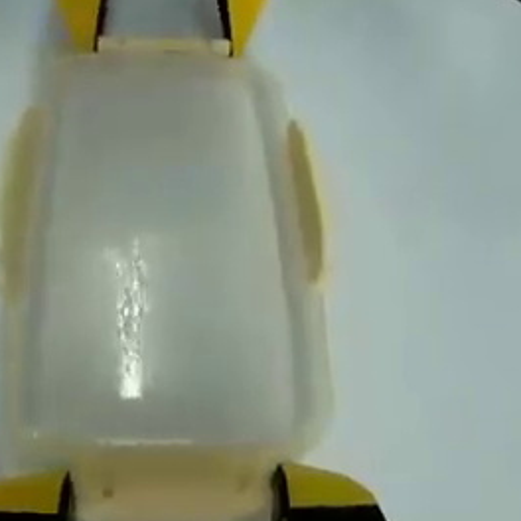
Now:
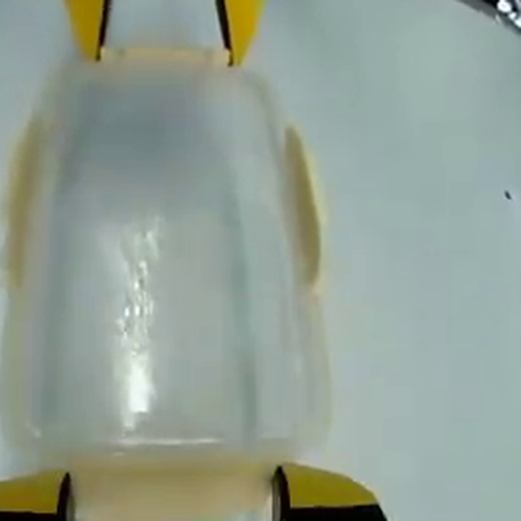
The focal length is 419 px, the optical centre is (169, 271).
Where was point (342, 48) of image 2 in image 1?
[454, 96]
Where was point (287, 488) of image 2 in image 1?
on the gripper
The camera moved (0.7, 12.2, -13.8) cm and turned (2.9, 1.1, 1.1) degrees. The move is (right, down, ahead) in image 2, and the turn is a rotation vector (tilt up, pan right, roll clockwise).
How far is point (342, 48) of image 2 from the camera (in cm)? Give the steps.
Same point in image 1: (454, 96)
Lens distortion: too large to triangulate
Depth by eye ~ 36.6 cm
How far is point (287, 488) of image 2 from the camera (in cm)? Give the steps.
Same point in image 1: it moves with the camera, so can't triangulate
Depth by eye ~ 9.0 cm
